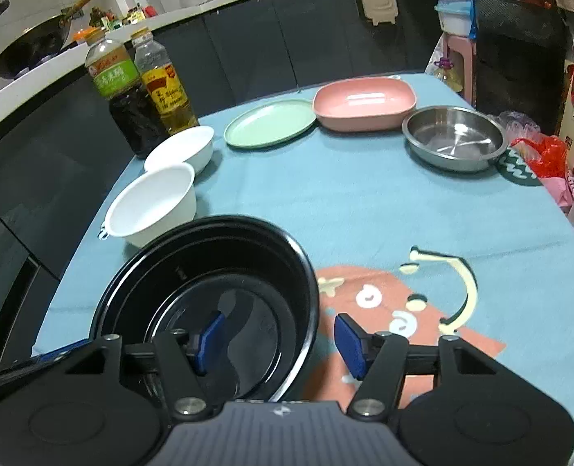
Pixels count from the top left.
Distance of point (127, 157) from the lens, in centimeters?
68.4

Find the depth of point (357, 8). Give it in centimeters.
127.1

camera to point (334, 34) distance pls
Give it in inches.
55.2

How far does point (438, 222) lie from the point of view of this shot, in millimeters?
236

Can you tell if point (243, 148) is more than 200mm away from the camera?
yes

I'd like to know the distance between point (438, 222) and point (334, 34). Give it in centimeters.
159.4

